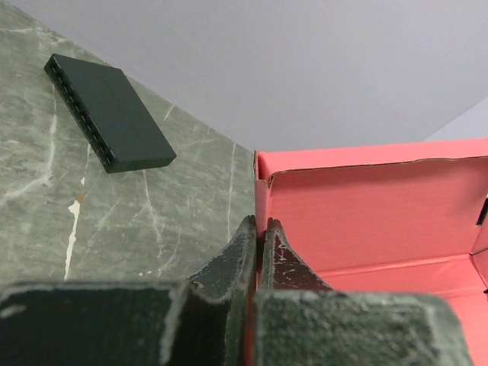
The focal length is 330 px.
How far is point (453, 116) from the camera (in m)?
0.798
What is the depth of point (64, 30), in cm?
46.1
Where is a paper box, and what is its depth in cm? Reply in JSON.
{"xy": [397, 228], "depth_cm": 17.1}
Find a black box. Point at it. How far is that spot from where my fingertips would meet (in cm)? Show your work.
Where the fingertips would meet: pixel (265, 223), depth ≈ 14.9 cm
Black box: pixel (119, 127), depth ≈ 40.2 cm
Ahead = object depth − fingertip depth = 40.2 − 14.9 = 25.3 cm
Right of the fingertips ≈ -19.0 cm
Down from the fingertips ≈ -8.8 cm
Straight-line distance = √(ahead² + right² + down²) = √(25.3² + (-19.0)² + (-8.8)²) = 32.8 cm
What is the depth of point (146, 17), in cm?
47.7
